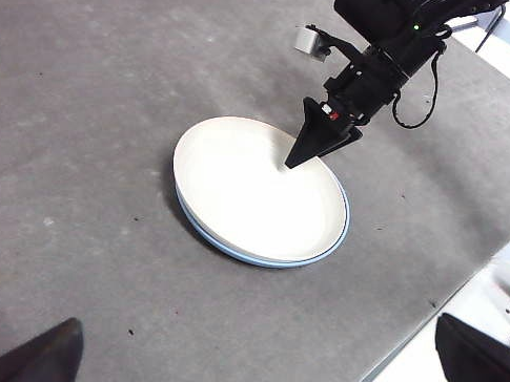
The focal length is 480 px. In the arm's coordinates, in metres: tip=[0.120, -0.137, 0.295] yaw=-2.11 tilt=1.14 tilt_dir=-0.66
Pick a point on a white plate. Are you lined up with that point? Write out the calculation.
White plate: pixel (272, 213)
Where the gripper would land, going straight down: below the image
Gap right in the image ≈ 0.080 m
Gap up in the image ≈ 0.300 m
Image right, in the arm's axes = (cos(yaw), sin(yaw)) = (cos(-2.11), sin(-2.11)) = (-0.513, -0.858)
Image up, in the arm's axes = (-sin(yaw), cos(yaw)) = (0.858, -0.513)
Move = gap right × image right + gap up × image up = 0.080 × (-0.513, -0.858) + 0.300 × (0.858, -0.513) = (0.216, -0.223) m
Target = tip + move = (0.120, -0.137) + (0.216, -0.223) = (0.336, -0.360) m
Length of the move = √(0.216² + (-0.223)²) = 0.310 m
Lined up (within 0.02 m)? 0.310 ≥ 0.02, so no
